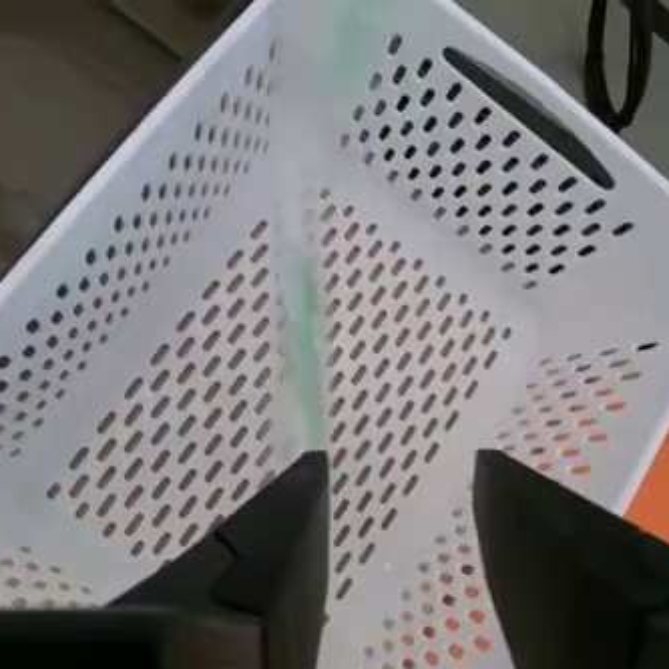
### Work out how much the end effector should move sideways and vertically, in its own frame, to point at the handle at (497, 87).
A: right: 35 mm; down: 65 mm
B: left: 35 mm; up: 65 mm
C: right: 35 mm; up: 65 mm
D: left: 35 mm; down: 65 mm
C

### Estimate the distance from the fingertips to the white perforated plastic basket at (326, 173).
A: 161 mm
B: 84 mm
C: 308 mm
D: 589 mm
A

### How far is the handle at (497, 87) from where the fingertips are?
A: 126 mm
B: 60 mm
A

